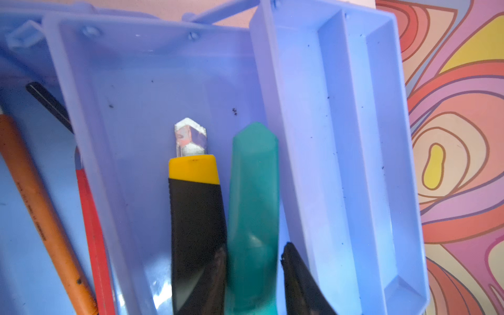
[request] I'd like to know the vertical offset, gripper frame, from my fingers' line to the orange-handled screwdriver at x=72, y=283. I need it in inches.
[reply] According to the wrist camera, the orange-handled screwdriver at x=72, y=283 sits relative to the claw's center line at 2.3 in down.
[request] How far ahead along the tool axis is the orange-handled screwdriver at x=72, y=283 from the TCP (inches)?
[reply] Measured along the approach axis, the fingertips are short of the orange-handled screwdriver at x=72, y=283 by 0.8 in.
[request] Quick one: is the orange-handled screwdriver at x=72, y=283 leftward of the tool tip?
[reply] Yes.
